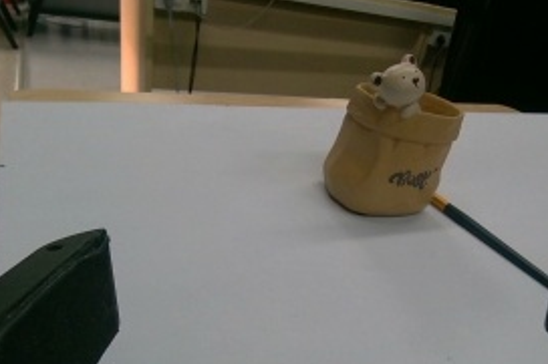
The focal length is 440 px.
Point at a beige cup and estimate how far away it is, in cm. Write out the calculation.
Position in the image: (387, 151)
Opposite edges: (338, 132), (440, 171)
Apparent size = sqrt((440 - 338)^2 + (171 - 132)^2) = 109 px
True size ≈ 7.5 cm
Depth = focal length * true size / apparent size = 440 * 7.5 / 109 = 30.3 cm
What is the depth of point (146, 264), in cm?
22.2
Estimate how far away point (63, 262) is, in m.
0.078
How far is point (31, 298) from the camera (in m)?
0.066
